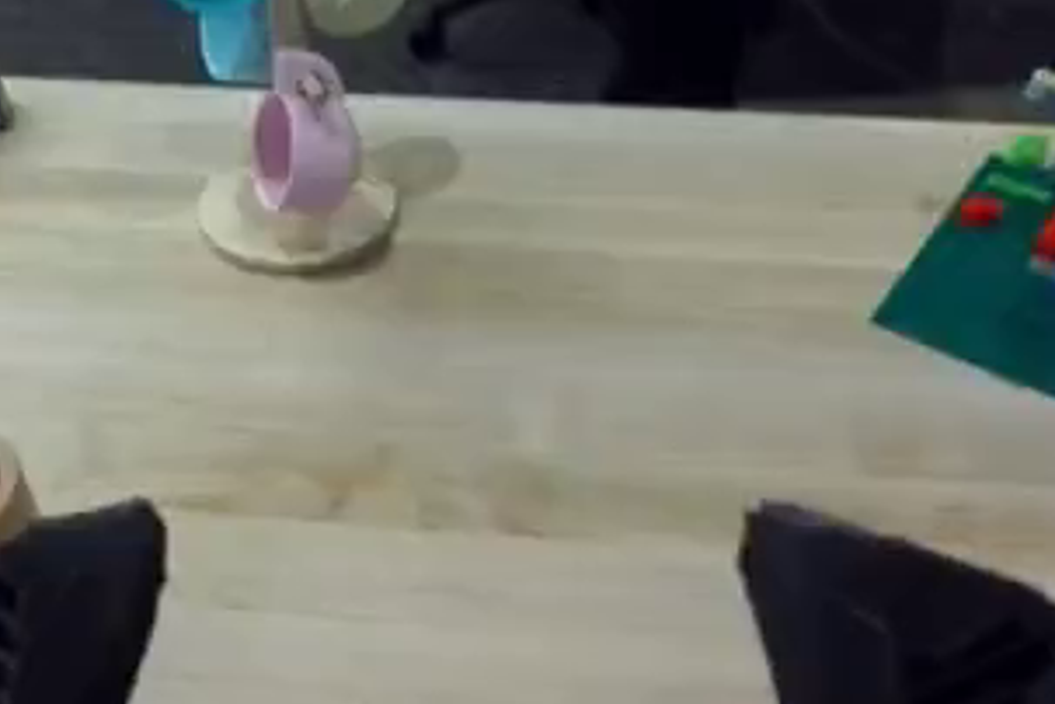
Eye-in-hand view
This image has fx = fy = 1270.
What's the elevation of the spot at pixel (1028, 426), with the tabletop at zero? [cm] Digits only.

0.0

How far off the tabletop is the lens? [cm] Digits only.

40.7

